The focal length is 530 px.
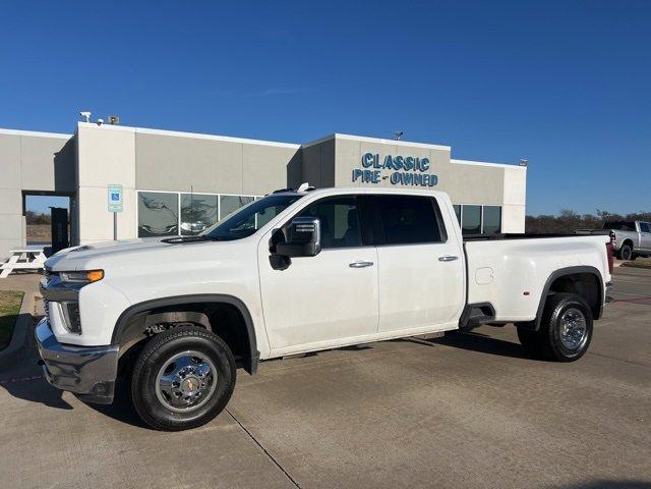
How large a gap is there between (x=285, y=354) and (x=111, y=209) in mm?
7212

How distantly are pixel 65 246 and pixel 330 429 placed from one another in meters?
17.3

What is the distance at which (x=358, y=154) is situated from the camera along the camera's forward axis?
58.9 ft

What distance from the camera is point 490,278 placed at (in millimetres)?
5703

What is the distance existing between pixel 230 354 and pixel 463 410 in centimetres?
210

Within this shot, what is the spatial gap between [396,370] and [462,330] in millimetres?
869

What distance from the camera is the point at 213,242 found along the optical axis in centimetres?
443

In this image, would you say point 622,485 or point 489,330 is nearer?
point 622,485

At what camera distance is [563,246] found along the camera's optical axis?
6332mm

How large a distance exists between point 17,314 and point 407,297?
6561mm

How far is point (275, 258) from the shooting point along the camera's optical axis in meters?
4.46

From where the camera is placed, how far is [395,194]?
537 centimetres

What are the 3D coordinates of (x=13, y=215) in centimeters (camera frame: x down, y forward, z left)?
(-97, 1770, 1046)

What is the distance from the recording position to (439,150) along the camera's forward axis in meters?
19.8

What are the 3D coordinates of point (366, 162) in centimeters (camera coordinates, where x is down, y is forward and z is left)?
(-281, 1809, -141)

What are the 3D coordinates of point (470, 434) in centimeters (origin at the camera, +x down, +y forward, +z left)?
(148, 413, -113)

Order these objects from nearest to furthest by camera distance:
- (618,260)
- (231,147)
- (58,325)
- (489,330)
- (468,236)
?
1. (58,325)
2. (468,236)
3. (489,330)
4. (231,147)
5. (618,260)

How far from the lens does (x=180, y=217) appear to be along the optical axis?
17188 mm

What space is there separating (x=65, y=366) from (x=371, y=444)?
7.66 ft

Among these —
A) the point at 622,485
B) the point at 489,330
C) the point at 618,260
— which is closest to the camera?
the point at 622,485

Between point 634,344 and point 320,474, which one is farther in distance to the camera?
point 634,344

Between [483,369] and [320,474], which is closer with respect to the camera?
[320,474]

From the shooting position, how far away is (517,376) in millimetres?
5676
